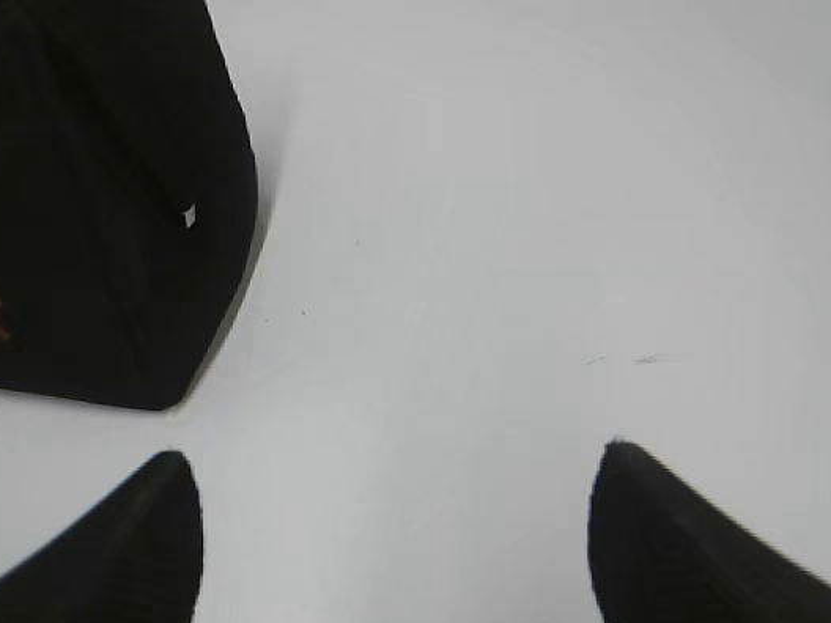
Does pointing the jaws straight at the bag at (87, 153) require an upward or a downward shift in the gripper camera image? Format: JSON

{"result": "up"}

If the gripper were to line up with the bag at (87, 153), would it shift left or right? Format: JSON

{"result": "left"}

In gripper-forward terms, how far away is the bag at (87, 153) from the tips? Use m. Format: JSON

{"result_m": 0.189}

